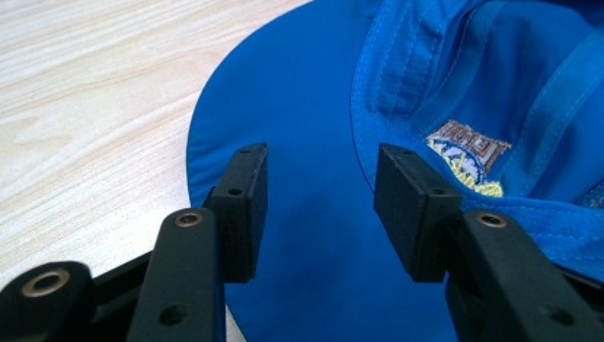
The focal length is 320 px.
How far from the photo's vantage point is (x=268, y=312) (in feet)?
0.364

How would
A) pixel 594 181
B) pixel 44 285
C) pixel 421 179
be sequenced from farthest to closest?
pixel 594 181 → pixel 421 179 → pixel 44 285

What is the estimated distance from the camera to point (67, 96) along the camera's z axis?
6.48 inches

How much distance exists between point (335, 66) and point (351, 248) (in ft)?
0.236

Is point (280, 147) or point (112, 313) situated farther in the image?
point (280, 147)

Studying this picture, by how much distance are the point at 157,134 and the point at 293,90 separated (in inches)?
2.91

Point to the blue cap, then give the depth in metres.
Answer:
(344, 118), 0.131 metres

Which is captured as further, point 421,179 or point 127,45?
point 127,45

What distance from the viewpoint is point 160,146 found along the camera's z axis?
5.88 inches

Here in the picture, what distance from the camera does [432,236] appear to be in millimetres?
76

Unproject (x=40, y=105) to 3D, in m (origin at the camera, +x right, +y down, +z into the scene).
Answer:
(-0.135, -0.034, 0.162)

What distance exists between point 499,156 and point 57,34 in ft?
0.804

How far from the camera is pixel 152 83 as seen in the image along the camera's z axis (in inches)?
6.58

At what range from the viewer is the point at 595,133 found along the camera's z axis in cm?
10.4

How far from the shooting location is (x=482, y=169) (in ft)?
0.418

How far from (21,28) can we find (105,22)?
5.0 cm

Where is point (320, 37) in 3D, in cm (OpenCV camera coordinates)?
(0.7, -5.2, 12.2)

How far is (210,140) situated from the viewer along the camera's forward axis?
113 mm
